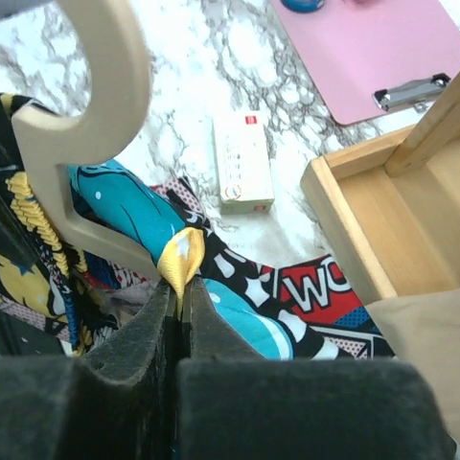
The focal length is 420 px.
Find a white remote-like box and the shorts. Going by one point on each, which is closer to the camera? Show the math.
White remote-like box: at (242, 164), depth ≈ 44.4 cm
Shorts: at (310, 282), depth ≈ 38.1 cm
Depths: 38.1 < 44.4
Answer: shorts
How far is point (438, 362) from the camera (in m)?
0.352
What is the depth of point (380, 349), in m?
0.356
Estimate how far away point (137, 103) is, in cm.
10.7
